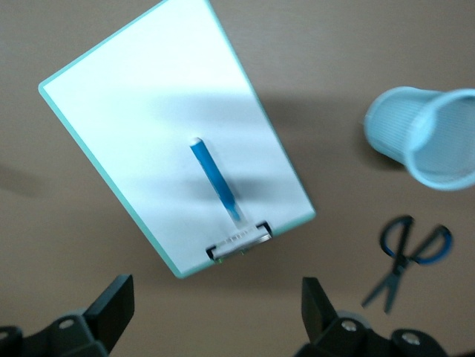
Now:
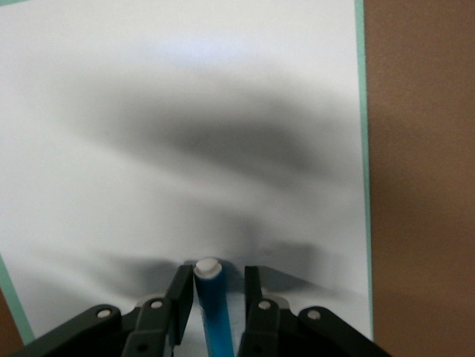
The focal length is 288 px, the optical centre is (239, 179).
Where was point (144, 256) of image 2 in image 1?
[168, 149]
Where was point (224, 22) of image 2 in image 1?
[161, 35]
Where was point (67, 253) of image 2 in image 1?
[135, 162]
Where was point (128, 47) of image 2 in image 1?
[128, 60]
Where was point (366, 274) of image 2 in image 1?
[266, 120]
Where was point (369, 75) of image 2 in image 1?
[226, 32]
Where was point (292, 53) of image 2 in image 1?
[192, 36]
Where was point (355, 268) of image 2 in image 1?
[259, 119]
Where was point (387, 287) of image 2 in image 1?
[278, 123]
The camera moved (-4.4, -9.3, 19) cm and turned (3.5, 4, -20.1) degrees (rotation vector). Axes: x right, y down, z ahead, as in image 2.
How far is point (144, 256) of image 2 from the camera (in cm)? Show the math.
In image 1: (168, 149)
Lens distortion: small
Without the rotation = (168, 149) rotated by (-3.5, -4, 20.1) degrees = (159, 140)
Shift in y = 140 - 256 = -116 px
Pixels from centre = 140 - 179 = -39 px
Depth = (focal length * move down - pixels from centre * move ahead) / shift = (288 * (-9.3) - (-39) * 19) / (-116) = (-2678.4 - (-741)) / (-116) = -1937.4 / (-116) = 16.7 cm
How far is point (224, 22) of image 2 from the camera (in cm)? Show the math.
In image 1: (161, 35)
Lens distortion: small
Without the rotation = (161, 35) rotated by (-3.5, -4, 20.1) degrees = (193, 33)
Shift in x = 193 - 224 = -31 px
Pixels from centre = 193 - 239 = -46 px
Depth = (focal length * move right - pixels from centre * move ahead) / shift = (288 * (-4.4) - (-46) * 19) / (-31) = (-1267.2 - (-874)) / (-31) = -393.2 / (-31) = 12.7 cm
